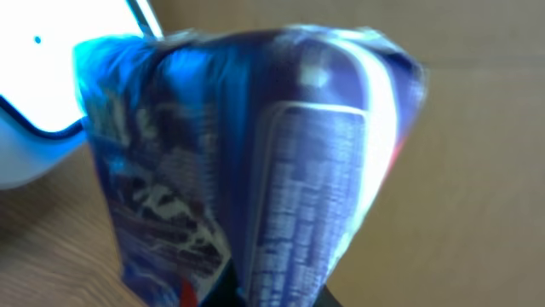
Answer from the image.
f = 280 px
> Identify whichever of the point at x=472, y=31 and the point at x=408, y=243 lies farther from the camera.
the point at x=408, y=243
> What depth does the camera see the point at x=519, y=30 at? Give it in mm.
approx. 181 mm
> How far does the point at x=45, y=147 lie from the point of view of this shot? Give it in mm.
approx. 137 mm
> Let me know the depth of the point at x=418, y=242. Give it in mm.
approx. 359 mm
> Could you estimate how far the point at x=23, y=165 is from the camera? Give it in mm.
approx. 132 mm
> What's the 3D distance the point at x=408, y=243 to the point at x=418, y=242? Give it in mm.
approx. 12 mm
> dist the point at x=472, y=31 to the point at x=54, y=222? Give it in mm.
approx. 326 mm
